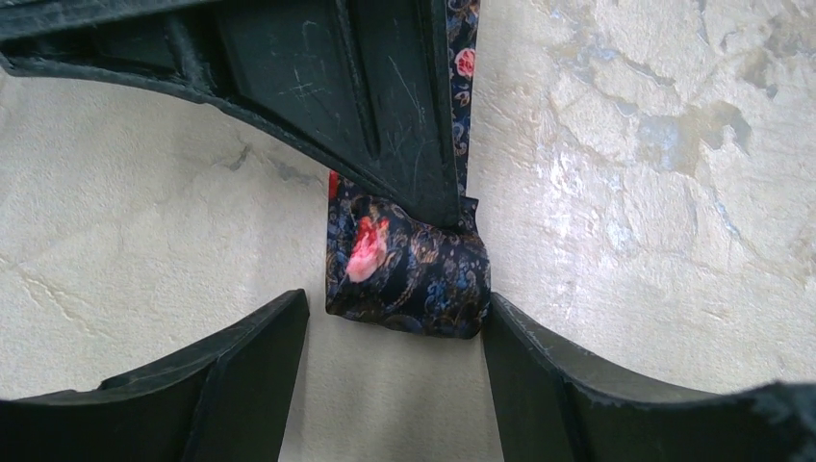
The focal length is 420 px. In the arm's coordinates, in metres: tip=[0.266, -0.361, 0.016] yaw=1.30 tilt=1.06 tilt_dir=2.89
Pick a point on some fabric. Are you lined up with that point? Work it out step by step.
Fabric: at (406, 267)
Where the gripper would land, going straight down: (392, 301)
Gap right in the image ≈ 0.006 m
Gap up in the image ≈ 0.009 m
Image right, in the arm's axes = (cos(yaw), sin(yaw)) = (cos(1.30), sin(1.30)) = (0.267, 0.964)
Image up, in the arm's axes = (-sin(yaw), cos(yaw)) = (-0.964, 0.267)
Move = gap right × image right + gap up × image up = 0.006 × (0.267, 0.964) + 0.009 × (-0.964, 0.267) = (-0.007, 0.008) m
Target = tip + move = (0.266, -0.361) + (-0.007, 0.008) = (0.259, -0.353) m
Distance to move = √((-0.007)² + 0.008²) = 0.011 m
Lined up (within 0.02 m)? 0.011 < 0.02, so yes
